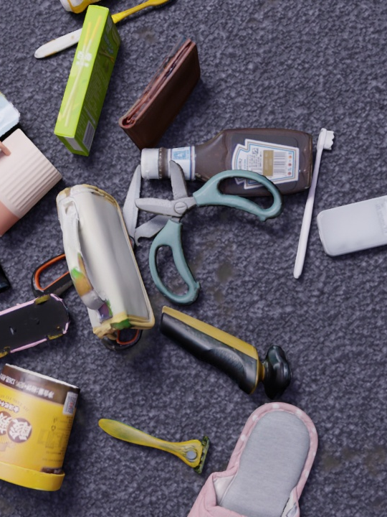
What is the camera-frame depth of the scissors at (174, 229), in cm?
75.9
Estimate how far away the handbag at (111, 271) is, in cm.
69.9
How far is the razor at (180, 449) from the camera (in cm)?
77.0
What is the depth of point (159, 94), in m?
0.747
